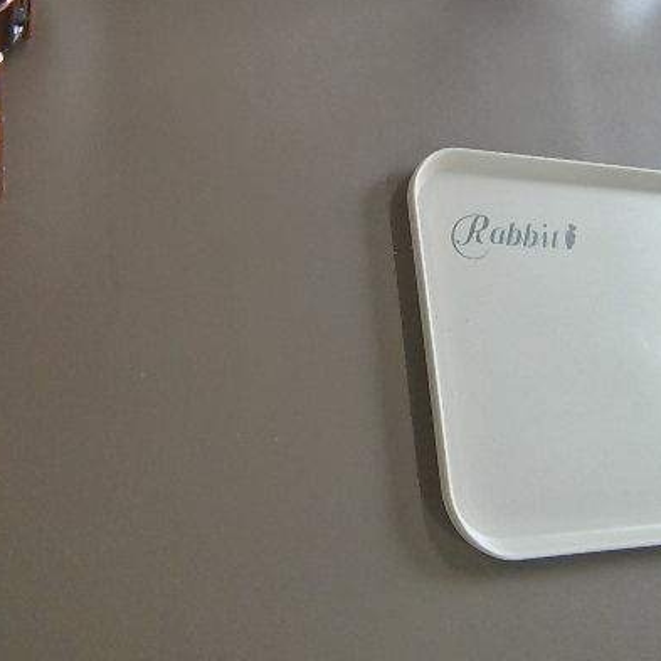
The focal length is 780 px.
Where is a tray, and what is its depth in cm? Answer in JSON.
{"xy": [634, 342], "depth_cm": 45.7}
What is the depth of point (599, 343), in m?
0.448
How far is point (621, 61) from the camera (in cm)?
53.8
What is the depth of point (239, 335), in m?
0.376
